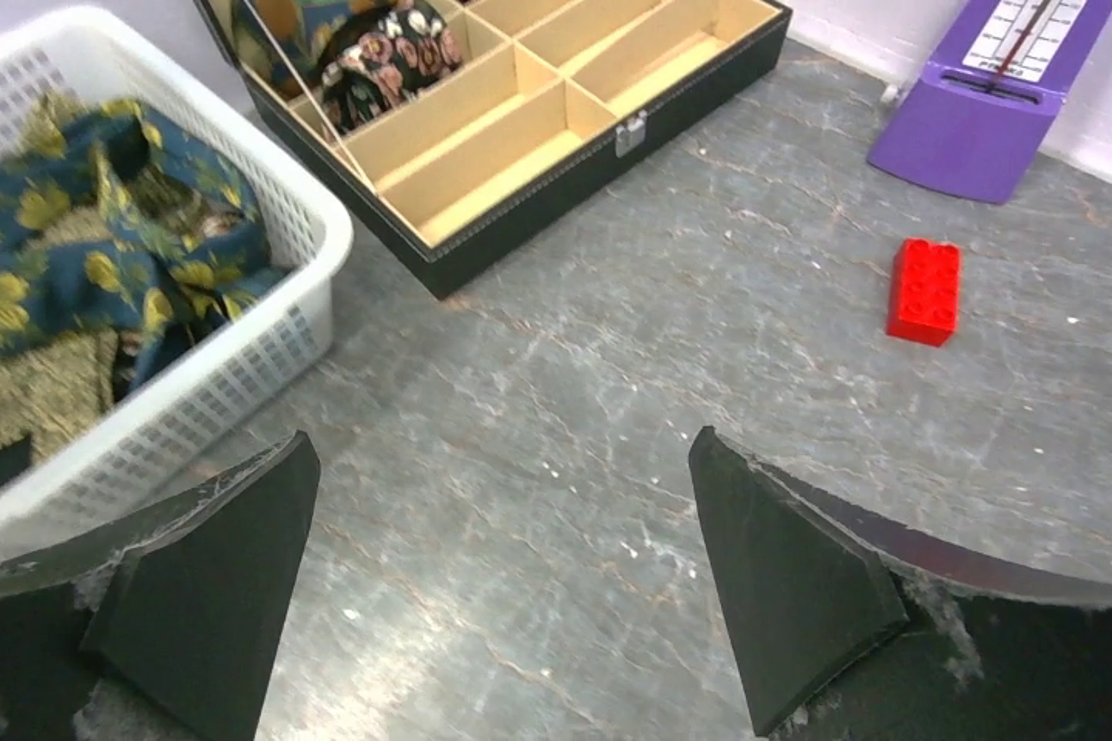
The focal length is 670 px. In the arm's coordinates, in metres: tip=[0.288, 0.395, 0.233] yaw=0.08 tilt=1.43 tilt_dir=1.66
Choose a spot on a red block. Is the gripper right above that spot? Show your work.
Red block: pixel (924, 277)
Spot straight below the gripper: (534, 630)
Error right in the picture ≈ 0.237 m
Error up in the picture ≈ 0.194 m
Picture right, in the arm's axes = (cos(yaw), sin(yaw)) = (cos(0.08), sin(0.08)) = (0.997, 0.080)
Picture up, in the arm's axes = (-sin(yaw), cos(yaw)) = (-0.080, 0.997)
Move = error right * picture right + error up * picture up = 0.237 * (0.997, 0.080) + 0.194 * (-0.080, 0.997) = (0.221, 0.212) m
Target = tip + move = (0.288, 0.395) + (0.221, 0.212) = (0.509, 0.607) m
Length of the move = sqrt(0.221^2 + 0.212^2) = 0.306 m
Lined up (within 0.02 m)? 0.306 >= 0.02, so no
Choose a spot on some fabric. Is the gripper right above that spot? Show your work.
Fabric: pixel (405, 54)
Spot straight below the gripper: (534, 630)
Error right in the picture ≈ -0.080 m
Error up in the picture ≈ 0.357 m
Picture right, in the arm's axes = (cos(yaw), sin(yaw)) = (cos(0.08), sin(0.08)) = (0.997, 0.080)
Picture up, in the arm's axes = (-sin(yaw), cos(yaw)) = (-0.080, 0.997)
Move = error right * picture right + error up * picture up = -0.080 * (0.997, 0.080) + 0.357 * (-0.080, 0.997) = (-0.108, 0.350) m
Target = tip + move = (0.288, 0.395) + (-0.108, 0.350) = (0.180, 0.745) m
Length of the move = sqrt((-0.108)^2 + 0.350^2) = 0.366 m
Lined up (within 0.02 m)? 0.366 >= 0.02, so no
